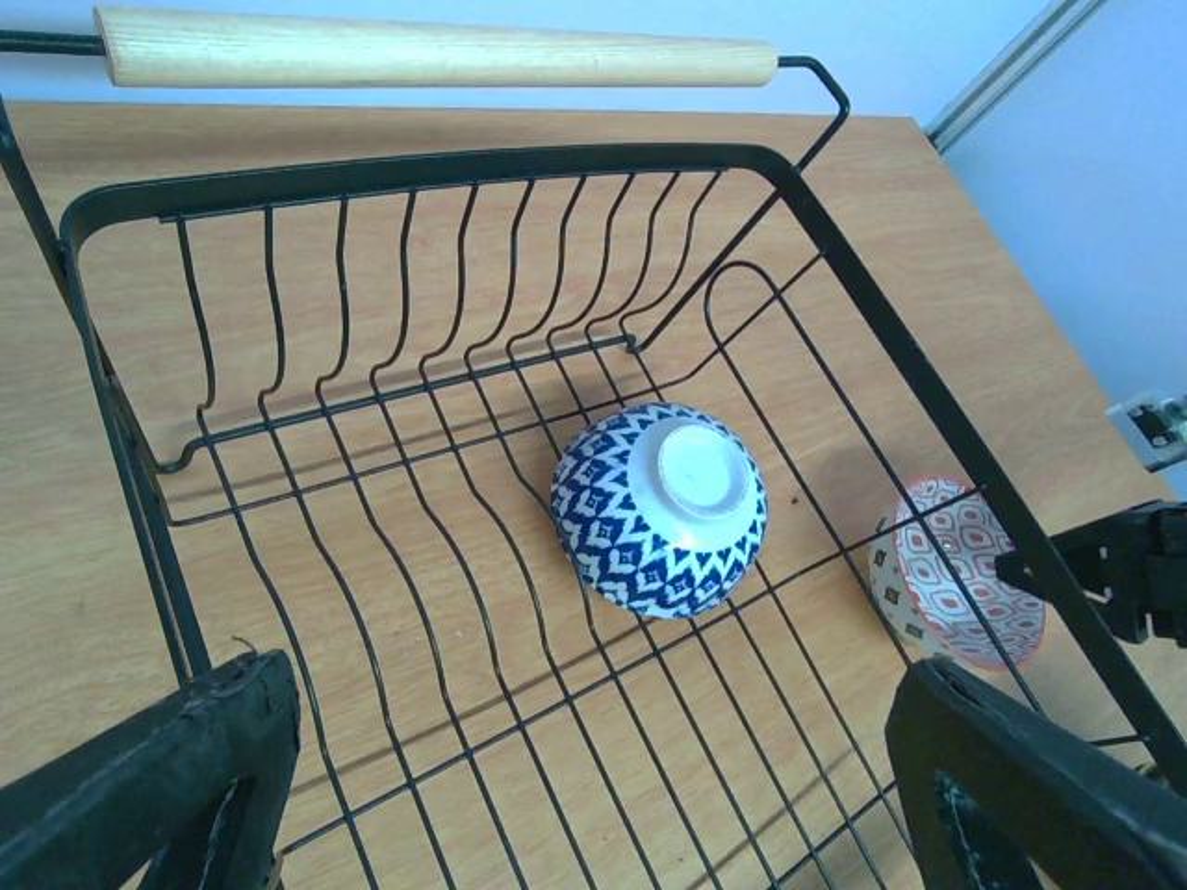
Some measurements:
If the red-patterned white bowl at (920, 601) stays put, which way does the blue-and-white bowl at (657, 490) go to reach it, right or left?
right
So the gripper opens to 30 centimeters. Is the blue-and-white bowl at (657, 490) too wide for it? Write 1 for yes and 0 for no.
0
